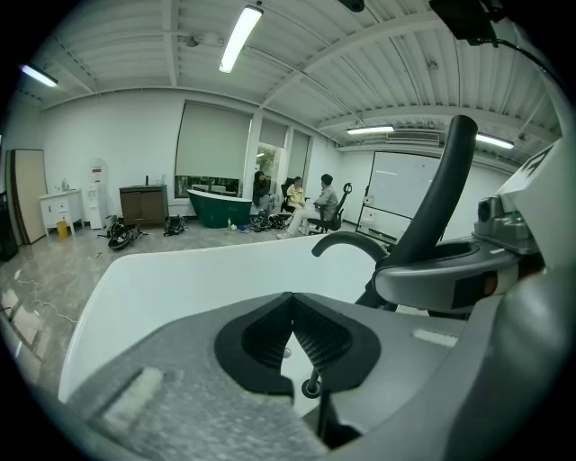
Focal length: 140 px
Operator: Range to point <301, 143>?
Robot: about 342cm
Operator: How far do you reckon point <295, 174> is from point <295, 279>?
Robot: about 331cm
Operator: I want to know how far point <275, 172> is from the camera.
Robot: about 339cm
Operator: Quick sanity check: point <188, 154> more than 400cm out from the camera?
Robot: no
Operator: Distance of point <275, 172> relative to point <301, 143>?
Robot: about 112cm
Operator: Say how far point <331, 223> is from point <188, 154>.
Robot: about 300cm
